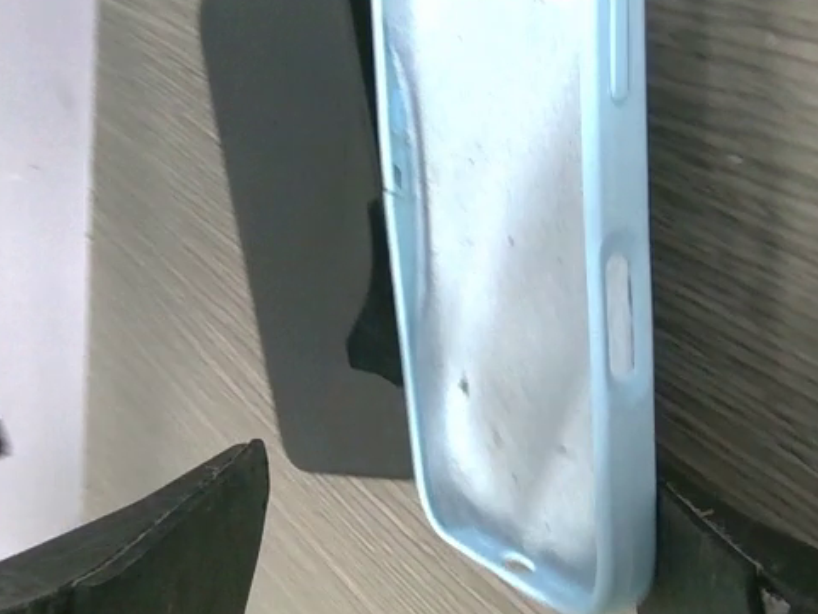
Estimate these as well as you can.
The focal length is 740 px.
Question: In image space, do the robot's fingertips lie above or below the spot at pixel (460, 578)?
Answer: above

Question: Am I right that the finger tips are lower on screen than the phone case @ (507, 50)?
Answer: yes

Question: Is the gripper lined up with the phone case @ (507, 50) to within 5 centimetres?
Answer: no

